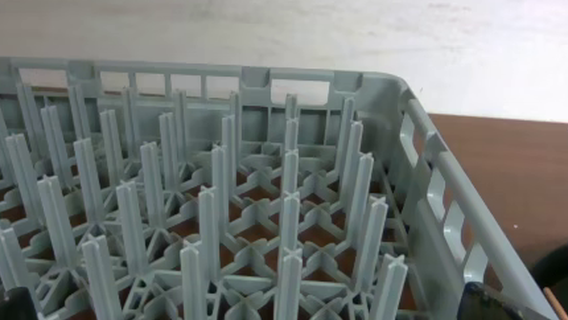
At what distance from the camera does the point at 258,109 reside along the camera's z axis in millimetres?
463

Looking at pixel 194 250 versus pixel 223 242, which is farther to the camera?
pixel 223 242

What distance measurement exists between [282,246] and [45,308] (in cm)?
16.1

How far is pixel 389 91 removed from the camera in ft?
1.44

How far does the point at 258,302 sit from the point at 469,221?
0.469 ft

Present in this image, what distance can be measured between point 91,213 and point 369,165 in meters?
0.22

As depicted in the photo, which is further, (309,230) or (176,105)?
(176,105)

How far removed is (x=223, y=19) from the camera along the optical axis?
0.57 metres

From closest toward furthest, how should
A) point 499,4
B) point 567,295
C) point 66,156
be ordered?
point 567,295 → point 66,156 → point 499,4

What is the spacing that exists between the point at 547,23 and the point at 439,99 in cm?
15.2

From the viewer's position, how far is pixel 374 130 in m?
0.46

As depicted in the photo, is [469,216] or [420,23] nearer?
[469,216]

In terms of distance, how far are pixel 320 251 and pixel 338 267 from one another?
0.02 meters

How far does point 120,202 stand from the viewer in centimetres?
27.2

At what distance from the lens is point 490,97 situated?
603 millimetres

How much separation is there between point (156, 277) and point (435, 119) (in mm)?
447

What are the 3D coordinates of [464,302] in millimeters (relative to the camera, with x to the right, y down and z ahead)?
(39, 31, 97)

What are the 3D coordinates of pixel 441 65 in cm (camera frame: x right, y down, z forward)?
(20.9, -12.6, 58.5)

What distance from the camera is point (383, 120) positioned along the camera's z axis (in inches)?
17.79

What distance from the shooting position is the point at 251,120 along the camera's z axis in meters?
0.47

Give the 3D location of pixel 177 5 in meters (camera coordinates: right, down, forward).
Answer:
(-0.144, -0.208, 0.568)

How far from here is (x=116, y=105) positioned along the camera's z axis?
1.496 feet

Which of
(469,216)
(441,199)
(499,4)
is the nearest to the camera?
(469,216)
